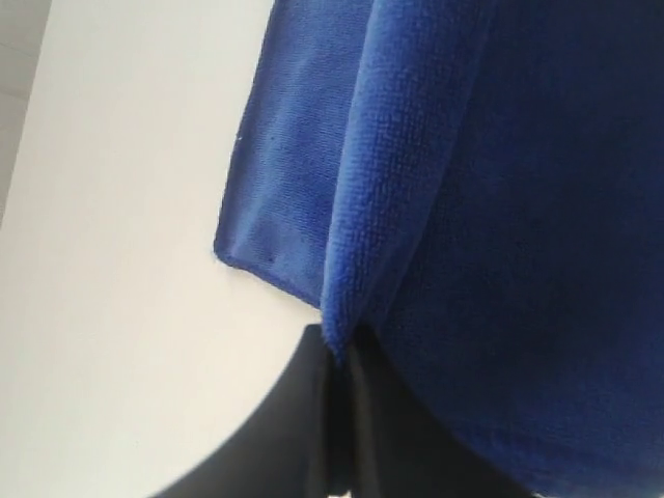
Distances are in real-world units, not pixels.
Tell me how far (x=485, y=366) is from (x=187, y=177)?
207mm

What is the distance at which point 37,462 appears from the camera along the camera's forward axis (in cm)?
35.2

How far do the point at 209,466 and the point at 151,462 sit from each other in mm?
249

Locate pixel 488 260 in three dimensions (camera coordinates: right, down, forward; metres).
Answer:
(0.042, 0.009, 0.137)

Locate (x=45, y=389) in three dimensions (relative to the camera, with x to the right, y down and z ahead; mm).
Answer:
(-197, 113, 357)

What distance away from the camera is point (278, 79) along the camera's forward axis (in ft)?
0.75

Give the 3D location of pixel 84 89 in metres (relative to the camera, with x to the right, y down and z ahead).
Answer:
(-0.176, -0.098, 0.370)

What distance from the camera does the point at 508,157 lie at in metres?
0.14

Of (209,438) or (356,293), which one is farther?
(209,438)

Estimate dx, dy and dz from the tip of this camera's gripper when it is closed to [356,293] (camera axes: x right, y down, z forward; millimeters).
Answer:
(4, -17, -9)

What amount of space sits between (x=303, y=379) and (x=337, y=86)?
142 mm

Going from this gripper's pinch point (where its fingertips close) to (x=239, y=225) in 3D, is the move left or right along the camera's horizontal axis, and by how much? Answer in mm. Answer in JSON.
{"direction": "left", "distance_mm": 44}

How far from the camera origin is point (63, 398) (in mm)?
341

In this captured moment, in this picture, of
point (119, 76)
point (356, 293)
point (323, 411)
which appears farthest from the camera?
point (119, 76)

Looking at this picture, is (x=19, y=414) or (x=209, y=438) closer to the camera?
(x=209, y=438)

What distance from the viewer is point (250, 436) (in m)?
0.07

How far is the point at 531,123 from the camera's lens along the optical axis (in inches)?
5.47

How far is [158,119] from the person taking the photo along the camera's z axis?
0.31 meters

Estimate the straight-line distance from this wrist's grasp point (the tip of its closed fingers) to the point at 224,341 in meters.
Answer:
0.15

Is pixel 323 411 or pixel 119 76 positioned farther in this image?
pixel 119 76

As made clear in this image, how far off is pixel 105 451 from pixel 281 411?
28.0 centimetres

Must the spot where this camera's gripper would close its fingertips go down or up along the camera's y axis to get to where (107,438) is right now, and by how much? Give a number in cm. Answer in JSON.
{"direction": "down", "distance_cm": 9.4}

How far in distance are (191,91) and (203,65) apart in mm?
16

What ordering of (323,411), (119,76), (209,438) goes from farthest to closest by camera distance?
(119,76)
(209,438)
(323,411)

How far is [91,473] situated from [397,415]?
0.31 m

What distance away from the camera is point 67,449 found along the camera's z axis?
332 mm

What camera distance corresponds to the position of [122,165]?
32.9 centimetres
